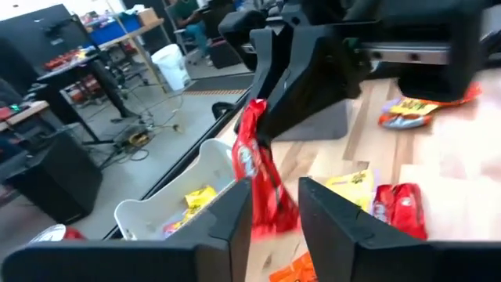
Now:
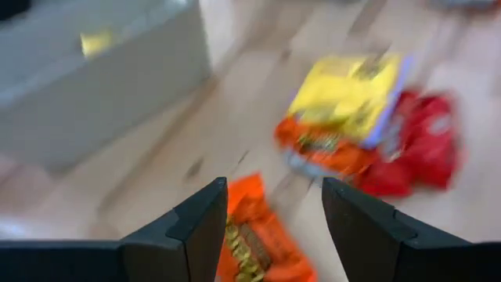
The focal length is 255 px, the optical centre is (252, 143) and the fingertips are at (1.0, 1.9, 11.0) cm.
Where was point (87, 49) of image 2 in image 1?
[190, 202]
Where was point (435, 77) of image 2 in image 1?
[402, 174]
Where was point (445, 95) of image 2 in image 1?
[407, 184]
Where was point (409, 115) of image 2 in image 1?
[386, 202]
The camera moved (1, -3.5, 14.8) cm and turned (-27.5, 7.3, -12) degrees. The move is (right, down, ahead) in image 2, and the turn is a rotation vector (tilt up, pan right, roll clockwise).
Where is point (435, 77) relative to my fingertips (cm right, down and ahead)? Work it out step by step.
In image 1: (402, 174)
Lens distortion: small
With the camera's turn undone = (402, 174) rotated by (27.5, -7.3, 12) degrees = (368, 78)
Shift in x = 368 - 435 = -67 px
Pixels from centre = 368 - 252 = 116 px
Depth = (focal length × move right - pixels from centre × move ahead) / shift = (255 × 1 - 116 × 14.8) / (-67) = (255 - 1716.8) / (-67) = -1461.8 / (-67) = 21.8 cm
Right of the camera ≈ 15.9 cm
Down from the camera ≈ -5.7 cm
Offset = (right, down, depth) - fingertips = (15.9, -5.7, 21.8) - (1.0, 1.9, 11.0) = (14.9, -7.6, 10.8) cm
Between the fingers? no
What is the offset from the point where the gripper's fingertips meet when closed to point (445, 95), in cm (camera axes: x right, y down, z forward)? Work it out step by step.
In image 1: (407, 184)
Lens distortion: small
With the camera's turn undone = (407, 184) rotated by (27.5, -7.3, 12) degrees = (368, 88)
Shift in x = 368 - 445 = -77 px
Pixels from centre = 368 - 252 = 116 px
Depth = (focal length × move right - pixels from centre × move ahead) / shift = (255 × 1 - 116 × 14.8) / (-77) = (255 - 1716.8) / (-77) = -1461.8 / (-77) = 19.0 cm
Right of the camera ≈ 14.6 cm
Down from the camera ≈ -3.6 cm
Offset = (right, down, depth) - fingertips = (14.6, -3.6, 19.0) - (1.0, 1.9, 11.0) = (13.6, -5.5, 8.0) cm
Between the fingers? no
